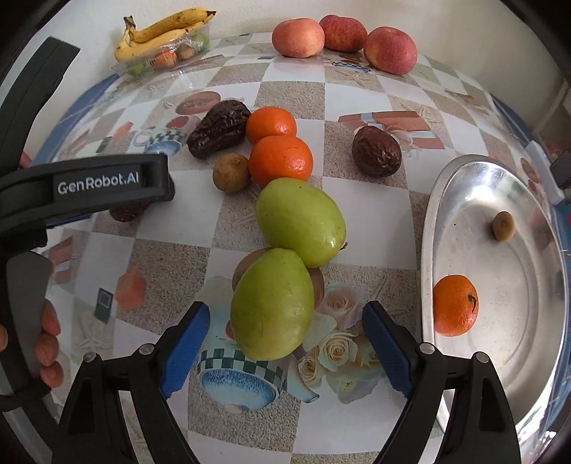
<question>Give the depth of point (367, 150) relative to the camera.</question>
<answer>About 0.128 meters.</answer>
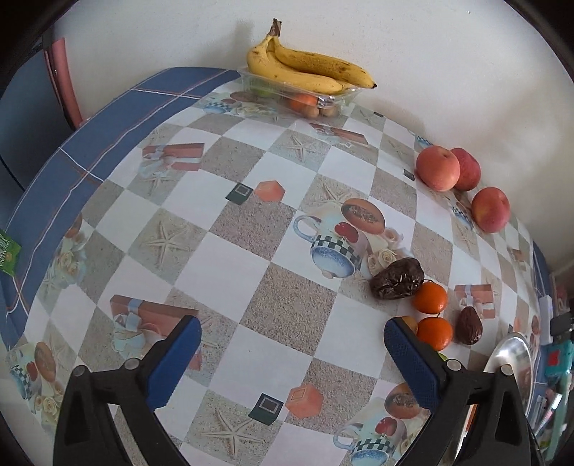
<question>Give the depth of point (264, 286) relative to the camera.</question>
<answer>About 0.190 meters.</answer>
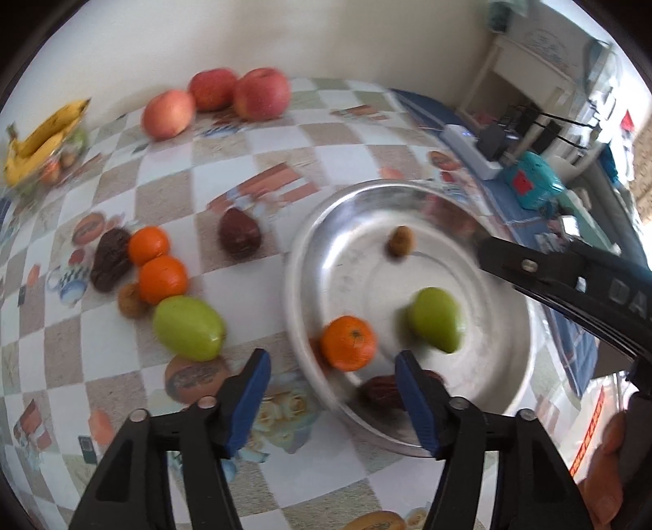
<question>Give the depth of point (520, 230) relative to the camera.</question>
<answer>About 0.293 meters.</answer>
